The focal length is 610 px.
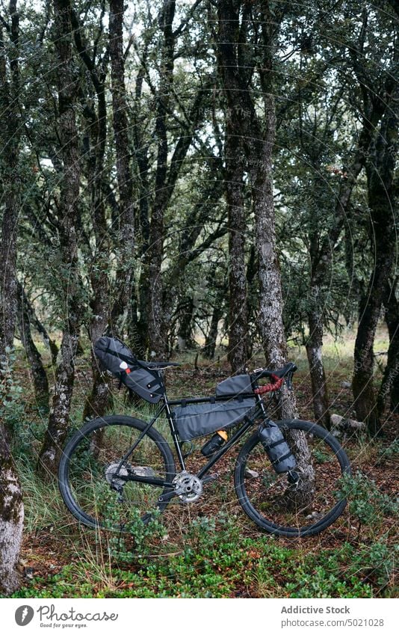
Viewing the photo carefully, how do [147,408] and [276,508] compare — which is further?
[147,408]

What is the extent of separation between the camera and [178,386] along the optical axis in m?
12.3

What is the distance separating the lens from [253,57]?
26.4ft

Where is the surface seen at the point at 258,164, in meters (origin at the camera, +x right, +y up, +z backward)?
(0.67, 1.74, -6.98)

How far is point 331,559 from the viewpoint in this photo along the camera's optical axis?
5203 millimetres

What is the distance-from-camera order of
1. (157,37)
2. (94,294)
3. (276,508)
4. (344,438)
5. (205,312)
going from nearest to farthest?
(276,508), (94,294), (344,438), (157,37), (205,312)

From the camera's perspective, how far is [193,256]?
13859 millimetres

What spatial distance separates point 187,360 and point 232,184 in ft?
22.7

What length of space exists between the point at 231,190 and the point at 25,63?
342 centimetres

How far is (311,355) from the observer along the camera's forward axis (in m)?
9.15

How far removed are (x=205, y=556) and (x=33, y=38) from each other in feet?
24.3

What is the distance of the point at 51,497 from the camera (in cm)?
623

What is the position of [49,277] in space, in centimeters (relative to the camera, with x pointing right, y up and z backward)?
(-171, 45, -700)

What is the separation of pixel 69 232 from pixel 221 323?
44.3 ft

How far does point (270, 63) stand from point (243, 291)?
3.53 metres

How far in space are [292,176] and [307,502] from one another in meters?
6.21

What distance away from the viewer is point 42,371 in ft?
32.4

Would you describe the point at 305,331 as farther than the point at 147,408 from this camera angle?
Yes

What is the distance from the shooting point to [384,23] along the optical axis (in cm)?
876

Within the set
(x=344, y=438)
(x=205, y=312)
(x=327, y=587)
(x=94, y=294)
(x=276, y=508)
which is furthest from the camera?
(x=205, y=312)

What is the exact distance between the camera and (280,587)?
4977mm

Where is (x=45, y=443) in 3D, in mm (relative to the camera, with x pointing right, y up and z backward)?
(-1703, -1392, -6816)
